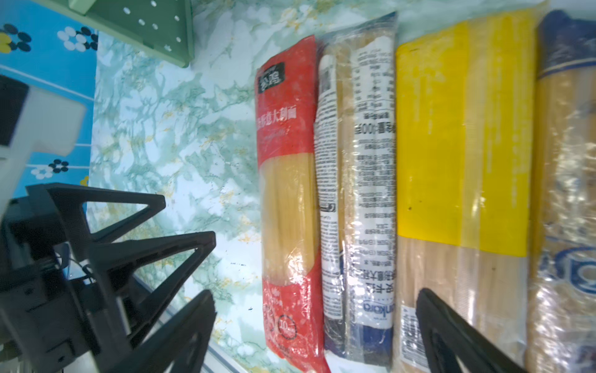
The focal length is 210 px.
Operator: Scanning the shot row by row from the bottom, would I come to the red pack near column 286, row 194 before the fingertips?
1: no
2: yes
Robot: 1
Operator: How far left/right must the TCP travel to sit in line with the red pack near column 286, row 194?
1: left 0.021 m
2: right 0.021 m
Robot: 1
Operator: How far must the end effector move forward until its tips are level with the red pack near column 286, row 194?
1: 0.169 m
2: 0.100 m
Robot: 2
